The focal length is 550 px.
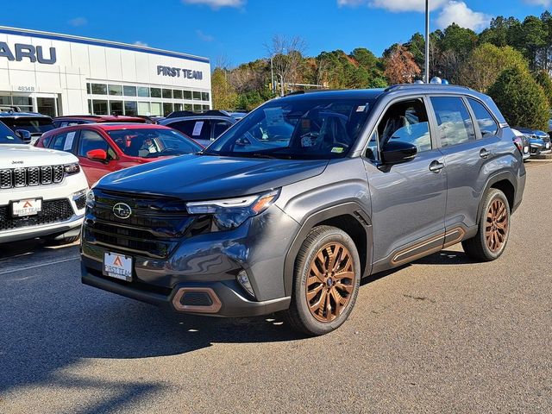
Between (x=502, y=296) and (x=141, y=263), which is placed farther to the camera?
(x=502, y=296)

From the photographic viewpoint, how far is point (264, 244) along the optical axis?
345cm

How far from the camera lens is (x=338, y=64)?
210ft

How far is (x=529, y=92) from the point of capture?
69.4 feet

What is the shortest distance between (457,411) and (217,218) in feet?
5.81

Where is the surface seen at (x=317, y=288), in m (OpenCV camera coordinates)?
(0.30, 0.58, 3.89)

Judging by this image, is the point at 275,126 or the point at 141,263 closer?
the point at 141,263

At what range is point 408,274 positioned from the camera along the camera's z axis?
5551 mm

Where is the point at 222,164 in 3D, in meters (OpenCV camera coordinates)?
(-0.42, -0.33, 4.24)

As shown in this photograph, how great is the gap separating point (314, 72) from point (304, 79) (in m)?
3.21

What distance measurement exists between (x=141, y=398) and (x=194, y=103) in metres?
42.5

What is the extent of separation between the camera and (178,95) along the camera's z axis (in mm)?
42000

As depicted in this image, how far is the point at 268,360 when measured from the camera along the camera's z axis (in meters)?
3.64

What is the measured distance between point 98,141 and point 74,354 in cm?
554

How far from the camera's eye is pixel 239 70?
7031cm

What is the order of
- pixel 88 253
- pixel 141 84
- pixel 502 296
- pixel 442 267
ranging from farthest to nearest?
pixel 141 84, pixel 442 267, pixel 502 296, pixel 88 253

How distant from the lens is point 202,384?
3.33 meters

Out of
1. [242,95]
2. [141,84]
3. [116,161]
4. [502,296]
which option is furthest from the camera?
[242,95]

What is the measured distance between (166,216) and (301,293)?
3.42 ft

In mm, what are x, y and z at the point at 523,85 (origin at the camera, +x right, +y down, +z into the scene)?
(9685, -4750, 21516)

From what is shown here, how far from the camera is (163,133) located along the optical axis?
900 centimetres

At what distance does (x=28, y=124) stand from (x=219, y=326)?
11.8 m
